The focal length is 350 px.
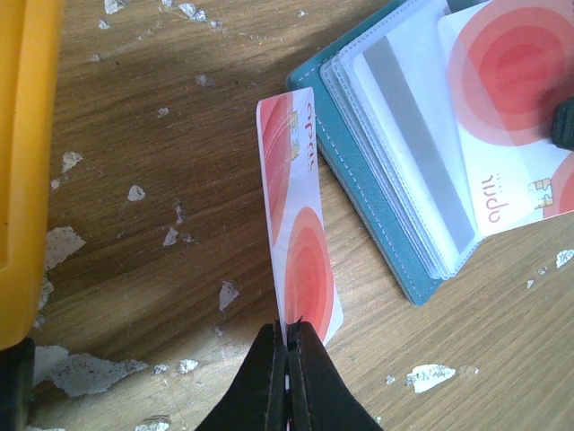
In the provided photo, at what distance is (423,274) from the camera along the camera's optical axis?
0.140m

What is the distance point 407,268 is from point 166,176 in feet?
0.310

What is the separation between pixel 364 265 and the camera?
0.449 feet

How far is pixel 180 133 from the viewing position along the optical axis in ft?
0.339

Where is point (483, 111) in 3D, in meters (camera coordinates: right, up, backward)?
(0.075, 0.041, -0.132)

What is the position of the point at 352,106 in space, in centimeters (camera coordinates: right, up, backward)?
(2.1, 3.6, -11.2)

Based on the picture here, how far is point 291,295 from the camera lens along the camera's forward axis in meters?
0.090

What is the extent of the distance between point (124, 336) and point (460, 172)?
131 millimetres

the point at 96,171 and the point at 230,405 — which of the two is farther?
the point at 96,171

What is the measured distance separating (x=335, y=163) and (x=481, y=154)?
6.2cm

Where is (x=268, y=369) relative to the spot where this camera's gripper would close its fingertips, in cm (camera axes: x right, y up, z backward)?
(-0.4, 0.5, 2.7)

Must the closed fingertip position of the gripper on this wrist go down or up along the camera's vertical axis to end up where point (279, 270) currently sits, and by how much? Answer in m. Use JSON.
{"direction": "up", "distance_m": 0.022}

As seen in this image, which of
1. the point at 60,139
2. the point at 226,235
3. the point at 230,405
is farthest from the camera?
the point at 226,235

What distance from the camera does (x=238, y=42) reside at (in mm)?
108

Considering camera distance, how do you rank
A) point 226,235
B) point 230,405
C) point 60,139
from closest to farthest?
1. point 230,405
2. point 60,139
3. point 226,235

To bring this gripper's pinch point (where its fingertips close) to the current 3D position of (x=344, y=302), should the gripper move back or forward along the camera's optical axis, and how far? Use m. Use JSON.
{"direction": "forward", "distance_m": 0.039}

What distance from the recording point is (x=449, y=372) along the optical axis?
6.47 inches

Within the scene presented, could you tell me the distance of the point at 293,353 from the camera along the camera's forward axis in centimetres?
8.0

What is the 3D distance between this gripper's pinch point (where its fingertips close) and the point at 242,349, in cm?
2.9

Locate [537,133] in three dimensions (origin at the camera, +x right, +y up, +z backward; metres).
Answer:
(0.097, 0.033, -0.134)

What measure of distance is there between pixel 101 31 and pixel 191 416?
0.383 ft

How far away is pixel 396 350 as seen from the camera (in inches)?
5.85

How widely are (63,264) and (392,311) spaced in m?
0.119

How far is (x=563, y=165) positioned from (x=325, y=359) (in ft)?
0.429

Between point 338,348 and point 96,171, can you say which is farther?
point 338,348

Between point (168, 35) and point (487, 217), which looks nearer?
point (168, 35)

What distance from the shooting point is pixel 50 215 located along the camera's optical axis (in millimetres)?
92
